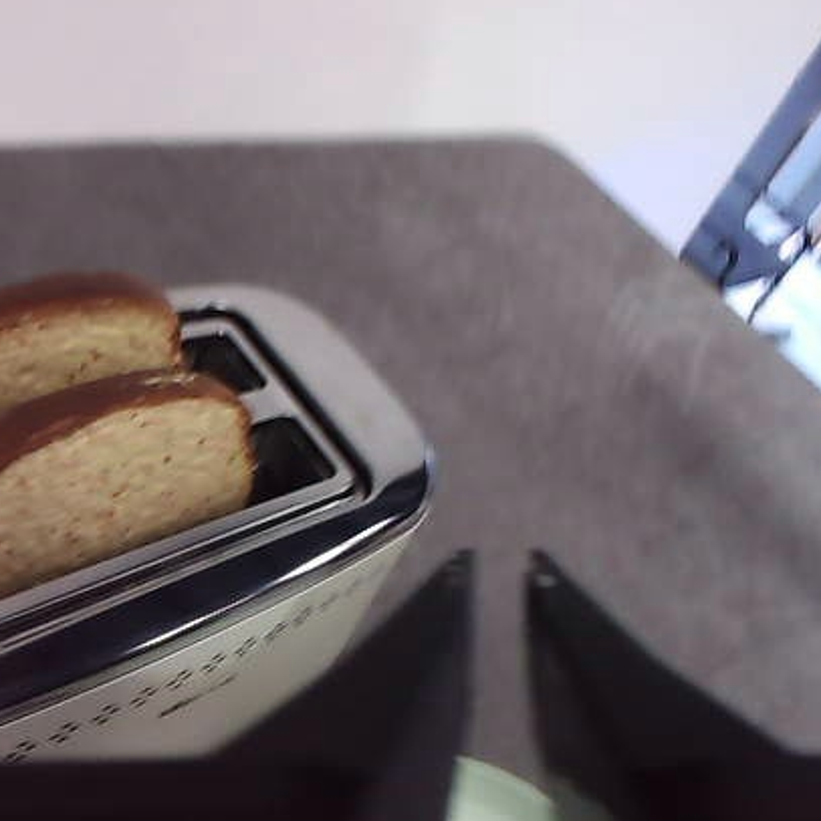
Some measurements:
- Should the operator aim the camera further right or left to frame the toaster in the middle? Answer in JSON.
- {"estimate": "left"}
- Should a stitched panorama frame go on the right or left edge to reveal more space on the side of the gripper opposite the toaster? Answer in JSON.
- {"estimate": "right"}
